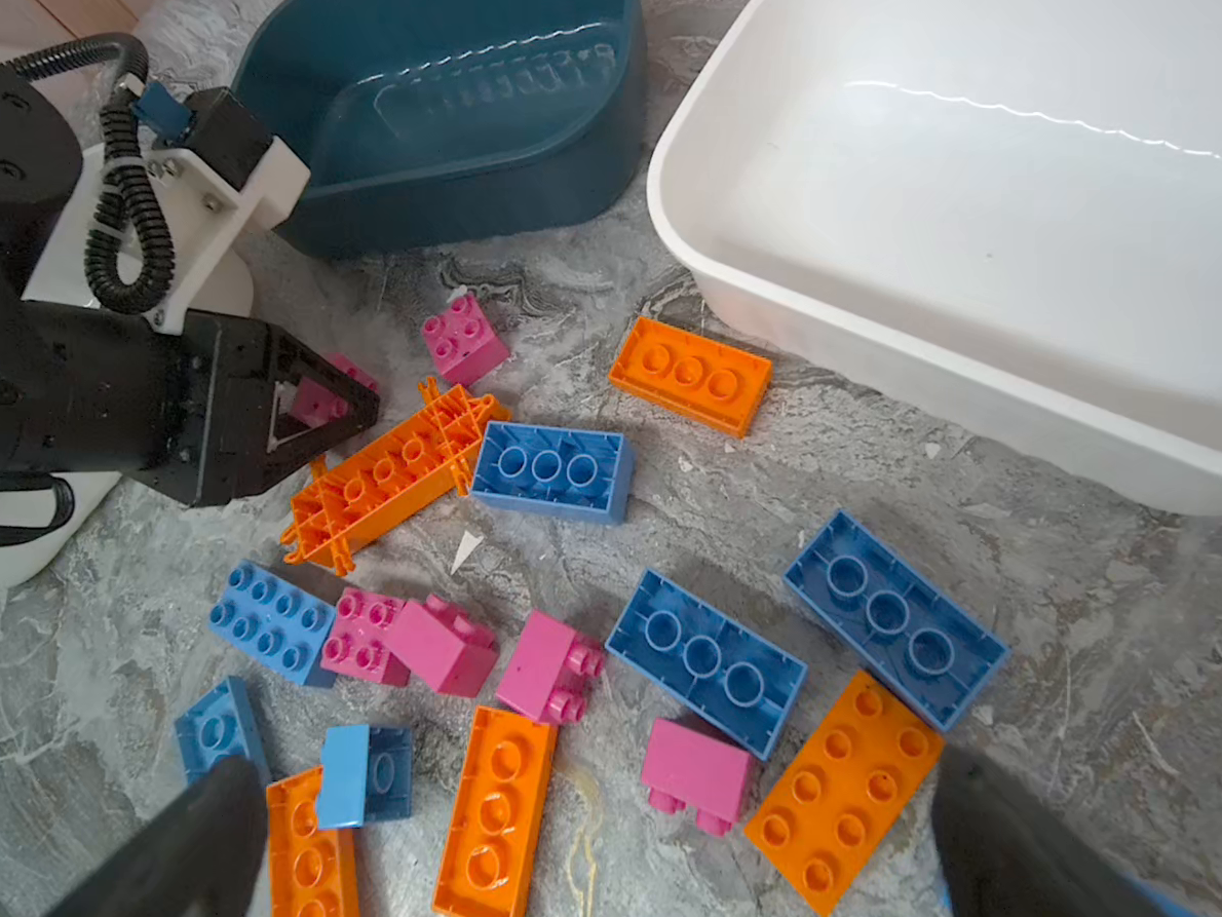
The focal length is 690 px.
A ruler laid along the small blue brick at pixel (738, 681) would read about 6.5 cm.
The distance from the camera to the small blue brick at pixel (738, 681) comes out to 24.0 cm.
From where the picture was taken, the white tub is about 26.3 cm away.
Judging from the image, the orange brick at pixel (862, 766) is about 6.3 cm long.
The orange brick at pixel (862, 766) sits 22.2 cm from the camera.
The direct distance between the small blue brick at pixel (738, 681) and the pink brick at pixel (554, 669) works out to 6.5 cm.
